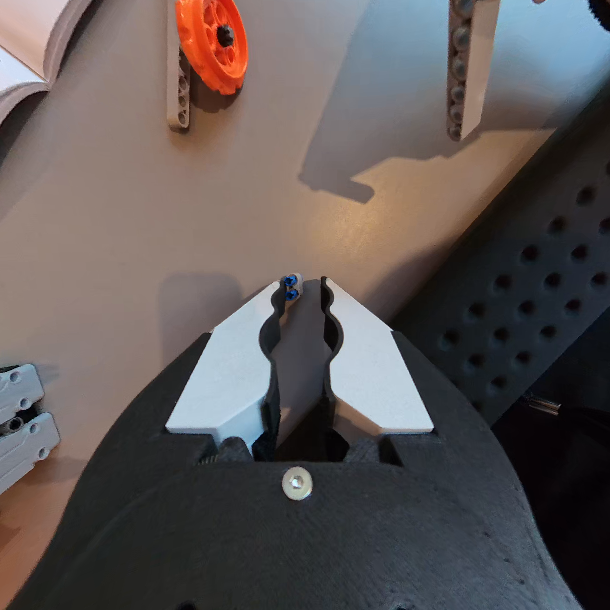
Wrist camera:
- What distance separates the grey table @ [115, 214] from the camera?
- 14.7 cm
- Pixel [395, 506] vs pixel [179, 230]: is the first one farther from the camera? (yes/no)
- no
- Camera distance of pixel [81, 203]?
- 14.4 cm
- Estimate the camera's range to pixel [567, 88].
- 15.5 cm
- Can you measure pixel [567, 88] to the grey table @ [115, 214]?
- 27.9 cm
